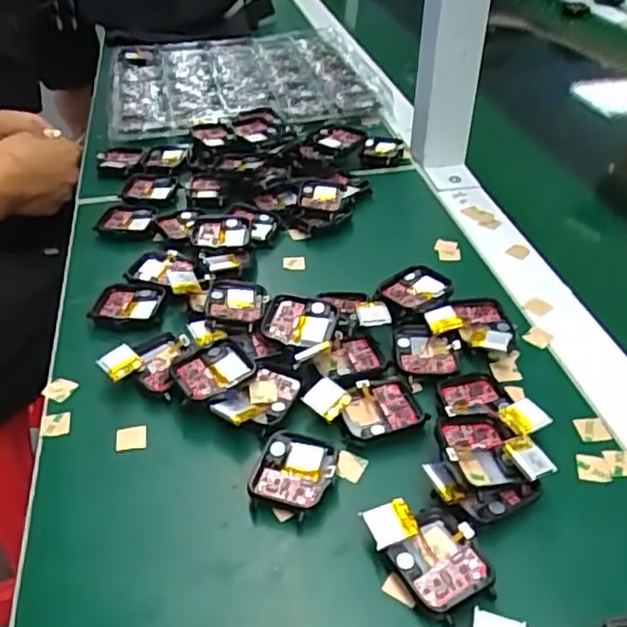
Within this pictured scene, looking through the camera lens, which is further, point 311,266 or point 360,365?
point 311,266

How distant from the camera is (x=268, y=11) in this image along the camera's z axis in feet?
3.162

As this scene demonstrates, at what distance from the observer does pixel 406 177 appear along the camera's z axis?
0.576 m

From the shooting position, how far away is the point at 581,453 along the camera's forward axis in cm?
33.7

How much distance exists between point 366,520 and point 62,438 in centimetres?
17.2

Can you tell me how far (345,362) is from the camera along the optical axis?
1.265 ft

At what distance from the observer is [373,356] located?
38.6 cm

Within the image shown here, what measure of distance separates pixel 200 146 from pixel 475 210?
9.63 inches

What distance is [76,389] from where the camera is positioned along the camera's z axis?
0.380 metres

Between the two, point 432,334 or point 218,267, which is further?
point 218,267

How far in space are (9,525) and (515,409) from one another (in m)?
0.703

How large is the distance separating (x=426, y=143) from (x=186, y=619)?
43.9 cm

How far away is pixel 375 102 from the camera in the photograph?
2.175 ft

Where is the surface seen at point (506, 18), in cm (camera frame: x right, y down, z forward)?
(35.1, -53.5, 118.5)

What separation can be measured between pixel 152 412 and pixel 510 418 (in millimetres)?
194

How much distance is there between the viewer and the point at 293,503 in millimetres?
308

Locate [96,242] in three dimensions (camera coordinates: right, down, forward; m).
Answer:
(-0.168, -0.055, 0.507)

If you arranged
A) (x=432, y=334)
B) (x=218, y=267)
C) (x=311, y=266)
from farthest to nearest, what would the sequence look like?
(x=311, y=266), (x=218, y=267), (x=432, y=334)

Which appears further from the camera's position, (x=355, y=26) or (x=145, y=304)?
(x=355, y=26)

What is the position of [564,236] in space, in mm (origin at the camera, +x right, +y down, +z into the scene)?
(638, -196, 1659)

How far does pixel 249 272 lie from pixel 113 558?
8.59 inches

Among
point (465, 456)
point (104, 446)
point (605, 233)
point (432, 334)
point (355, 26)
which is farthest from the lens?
point (355, 26)

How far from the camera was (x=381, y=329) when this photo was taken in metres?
0.399
